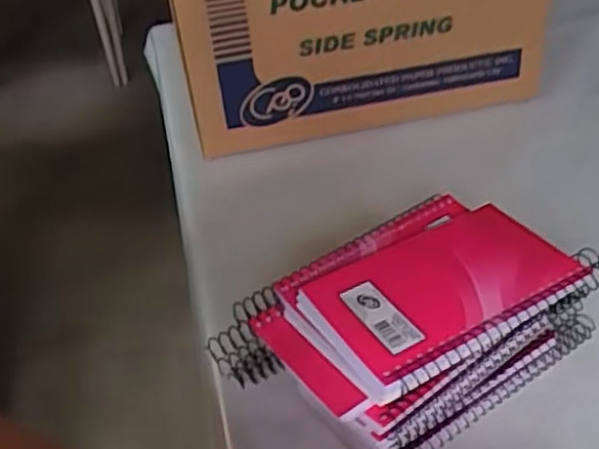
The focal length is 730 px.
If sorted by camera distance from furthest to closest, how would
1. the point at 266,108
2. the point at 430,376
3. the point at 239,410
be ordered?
the point at 266,108
the point at 239,410
the point at 430,376

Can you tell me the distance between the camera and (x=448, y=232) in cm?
42.7

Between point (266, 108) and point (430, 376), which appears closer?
point (430, 376)

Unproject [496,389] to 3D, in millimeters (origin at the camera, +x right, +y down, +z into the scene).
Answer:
(111, 93, 409)

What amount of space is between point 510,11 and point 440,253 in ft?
1.008

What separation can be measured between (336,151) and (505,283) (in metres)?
0.299

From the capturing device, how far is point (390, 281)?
0.395 metres

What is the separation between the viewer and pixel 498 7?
2.038 ft

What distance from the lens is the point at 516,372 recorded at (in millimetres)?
414

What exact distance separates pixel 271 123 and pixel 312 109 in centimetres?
3.8

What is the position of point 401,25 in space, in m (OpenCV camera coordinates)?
(0.086, -0.167, 0.617)

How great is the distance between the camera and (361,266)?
399 mm

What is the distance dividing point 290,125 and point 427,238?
0.848 ft

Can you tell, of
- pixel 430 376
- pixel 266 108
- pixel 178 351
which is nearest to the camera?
pixel 430 376

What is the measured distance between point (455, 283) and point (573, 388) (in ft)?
0.322

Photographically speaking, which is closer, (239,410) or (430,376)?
(430,376)

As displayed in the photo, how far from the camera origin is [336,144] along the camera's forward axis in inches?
26.08

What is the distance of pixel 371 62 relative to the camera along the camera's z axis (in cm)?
62.9

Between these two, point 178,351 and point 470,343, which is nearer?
point 470,343

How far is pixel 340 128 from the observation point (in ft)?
2.184

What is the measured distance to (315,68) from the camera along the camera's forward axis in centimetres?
61.9

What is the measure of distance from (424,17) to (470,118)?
0.109 metres

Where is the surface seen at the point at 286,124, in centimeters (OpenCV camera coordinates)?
(-1.1, -8.8, 64.7)
